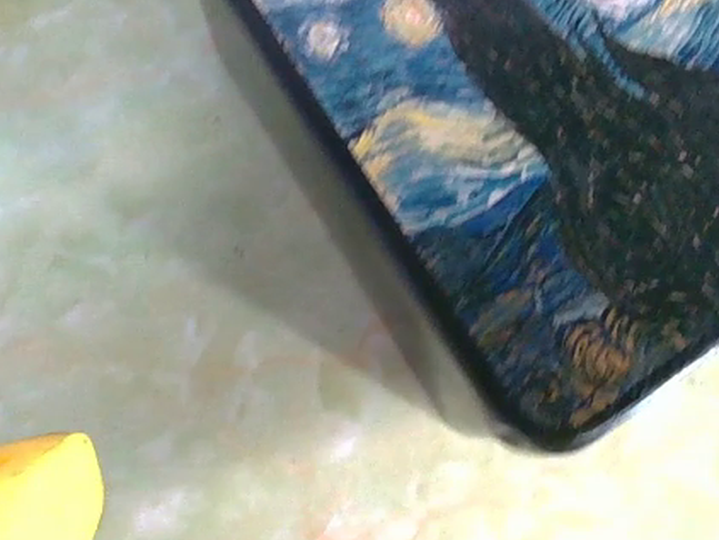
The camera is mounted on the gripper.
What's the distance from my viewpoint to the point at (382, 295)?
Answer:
223 millimeters.
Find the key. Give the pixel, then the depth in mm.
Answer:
No key in this image.
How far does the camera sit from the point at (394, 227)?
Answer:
140 millimeters.
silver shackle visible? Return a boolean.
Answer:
False
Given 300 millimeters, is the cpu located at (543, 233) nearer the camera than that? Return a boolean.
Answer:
No cpu in view.
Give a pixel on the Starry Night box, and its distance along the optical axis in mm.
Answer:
(609, 99), 148 millimeters
